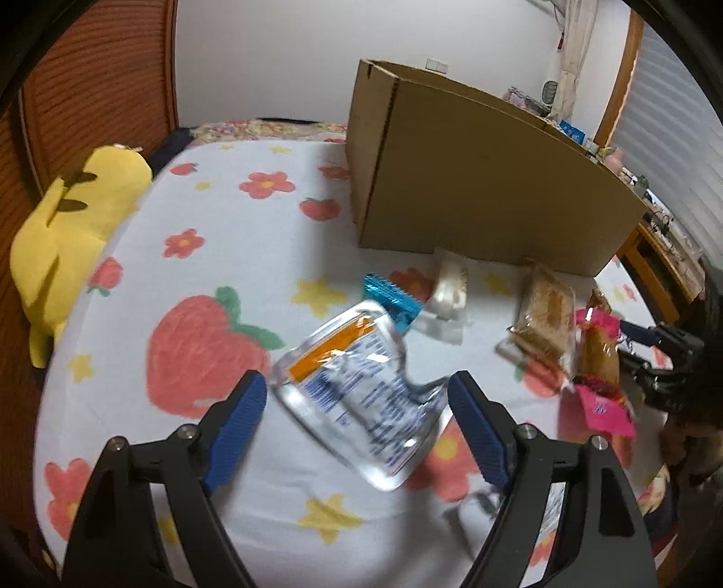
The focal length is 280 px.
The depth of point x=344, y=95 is 1.571 m.
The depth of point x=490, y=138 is 0.130 m.
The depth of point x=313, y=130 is 1.052 m.
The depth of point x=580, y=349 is 0.167 m.
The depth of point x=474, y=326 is 0.175 m.
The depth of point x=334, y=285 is 0.176 m.
